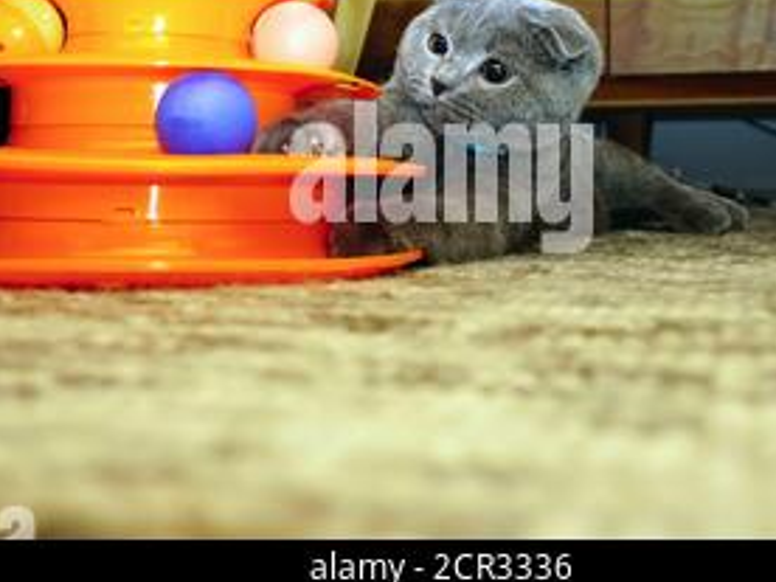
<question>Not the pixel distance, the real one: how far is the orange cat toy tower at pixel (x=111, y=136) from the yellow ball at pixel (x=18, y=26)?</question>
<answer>About 2.6 in</answer>
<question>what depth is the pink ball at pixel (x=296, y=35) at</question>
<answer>About 26.8 in</answer>
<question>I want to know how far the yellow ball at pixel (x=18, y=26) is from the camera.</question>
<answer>About 26.0 in</answer>
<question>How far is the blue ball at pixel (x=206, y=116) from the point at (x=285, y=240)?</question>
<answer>About 2.6 in</answer>
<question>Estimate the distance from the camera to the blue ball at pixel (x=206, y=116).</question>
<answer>About 24.7 in</answer>
